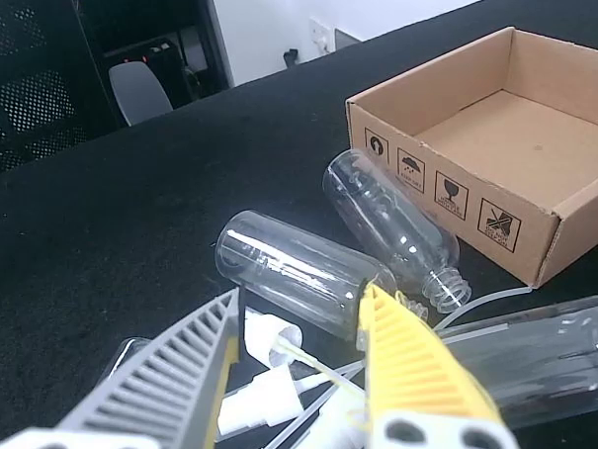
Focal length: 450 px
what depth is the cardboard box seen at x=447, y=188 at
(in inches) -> 11.4 inches.
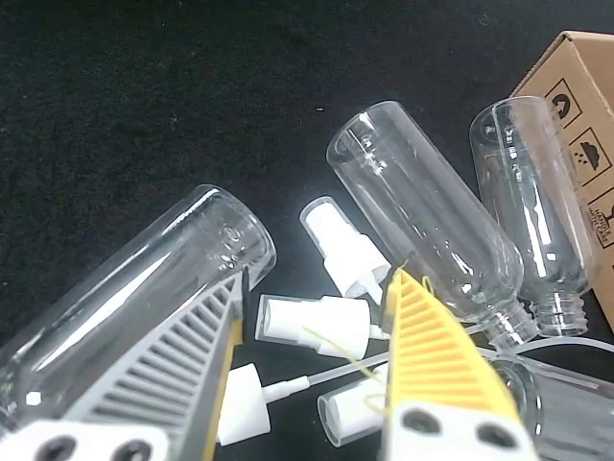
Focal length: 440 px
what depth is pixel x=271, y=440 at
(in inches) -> 6.6 inches.
